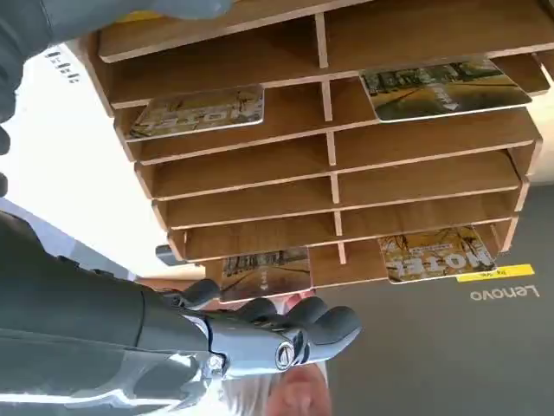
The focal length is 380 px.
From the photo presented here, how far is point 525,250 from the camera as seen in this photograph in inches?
15.32

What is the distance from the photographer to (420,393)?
1.044 feet

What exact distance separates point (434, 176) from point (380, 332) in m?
0.201

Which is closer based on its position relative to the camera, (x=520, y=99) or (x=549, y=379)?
(x=520, y=99)

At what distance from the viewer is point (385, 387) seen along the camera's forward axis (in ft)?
1.068

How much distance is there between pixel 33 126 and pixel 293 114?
19.2cm

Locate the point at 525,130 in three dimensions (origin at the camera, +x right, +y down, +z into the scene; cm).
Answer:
(12.2, -3.8, 18.9)

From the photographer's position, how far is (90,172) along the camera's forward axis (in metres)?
0.327

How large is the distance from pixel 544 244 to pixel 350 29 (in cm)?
34.5

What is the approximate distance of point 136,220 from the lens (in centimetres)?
43.5

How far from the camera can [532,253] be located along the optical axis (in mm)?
386

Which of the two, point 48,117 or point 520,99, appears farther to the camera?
point 48,117

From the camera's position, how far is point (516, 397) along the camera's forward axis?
0.306 metres

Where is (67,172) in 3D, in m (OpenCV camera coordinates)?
(-0.184, -0.032, 0.321)

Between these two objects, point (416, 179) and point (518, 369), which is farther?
point (518, 369)

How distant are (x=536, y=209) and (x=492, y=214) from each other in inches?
10.25

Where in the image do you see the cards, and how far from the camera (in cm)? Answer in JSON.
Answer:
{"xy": [198, 112], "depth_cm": 15.1}

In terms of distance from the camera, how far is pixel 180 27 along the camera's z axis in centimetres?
15.4
